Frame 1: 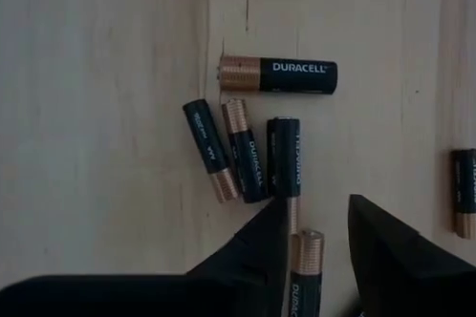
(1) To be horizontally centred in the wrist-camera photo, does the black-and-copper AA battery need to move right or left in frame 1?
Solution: Left.
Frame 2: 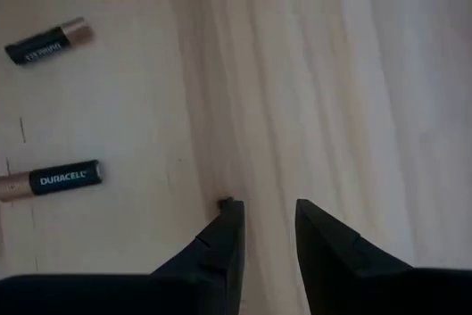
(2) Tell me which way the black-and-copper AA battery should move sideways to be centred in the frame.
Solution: Right.
